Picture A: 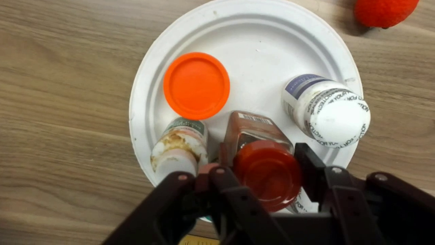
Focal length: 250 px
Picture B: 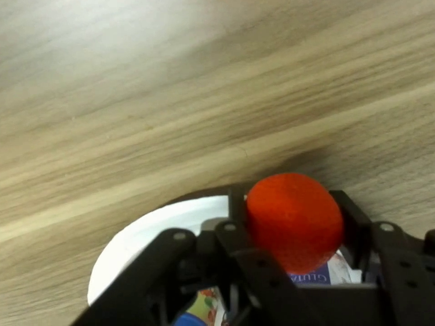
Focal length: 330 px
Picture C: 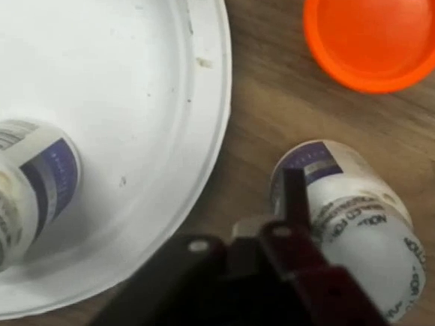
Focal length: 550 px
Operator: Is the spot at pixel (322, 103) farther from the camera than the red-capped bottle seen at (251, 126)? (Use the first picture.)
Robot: no
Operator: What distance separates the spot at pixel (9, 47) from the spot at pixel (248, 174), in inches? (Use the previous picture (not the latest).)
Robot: That's roughly 5.7in.
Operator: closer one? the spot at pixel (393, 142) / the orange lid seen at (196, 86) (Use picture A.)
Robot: The orange lid seen at (196, 86) is closer to the camera.
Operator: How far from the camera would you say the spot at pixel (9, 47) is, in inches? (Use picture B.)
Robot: 7.0in from the camera.
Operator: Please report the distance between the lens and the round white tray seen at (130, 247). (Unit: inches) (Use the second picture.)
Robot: The camera is 7.9in from the round white tray seen at (130, 247).
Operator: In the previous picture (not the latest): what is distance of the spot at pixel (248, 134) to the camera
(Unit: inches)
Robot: Somewhere near 7.1in.
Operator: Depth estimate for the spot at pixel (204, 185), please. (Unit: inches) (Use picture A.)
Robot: Depth: 4.7in.
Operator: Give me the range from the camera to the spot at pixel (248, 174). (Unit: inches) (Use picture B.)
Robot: 7.5in or so.
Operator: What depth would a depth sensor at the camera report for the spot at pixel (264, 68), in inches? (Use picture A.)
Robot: 9.5in, roughly.
